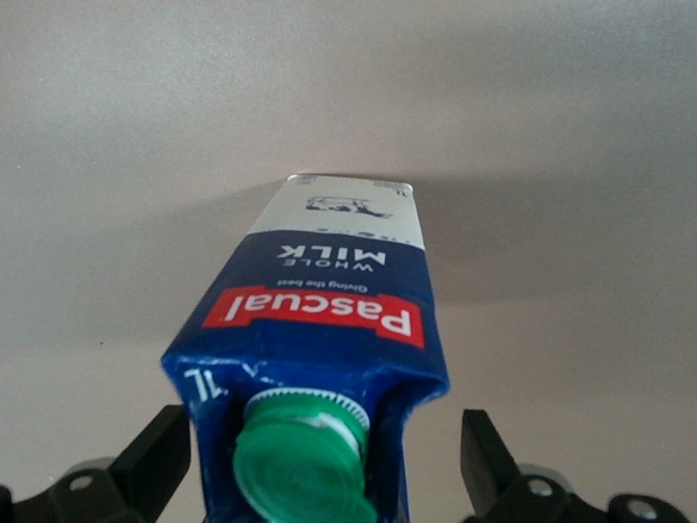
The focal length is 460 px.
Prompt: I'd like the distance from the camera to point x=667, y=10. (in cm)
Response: Around 23.2 cm.

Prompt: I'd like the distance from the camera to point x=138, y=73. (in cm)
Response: Around 25.5 cm.

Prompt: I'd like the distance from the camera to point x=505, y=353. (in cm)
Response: Around 31.5 cm.

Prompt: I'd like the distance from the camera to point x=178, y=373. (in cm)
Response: Around 10.2 cm.

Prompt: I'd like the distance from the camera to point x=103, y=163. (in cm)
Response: Around 27.6 cm.

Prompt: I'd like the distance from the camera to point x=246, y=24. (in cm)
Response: Around 24.3 cm.

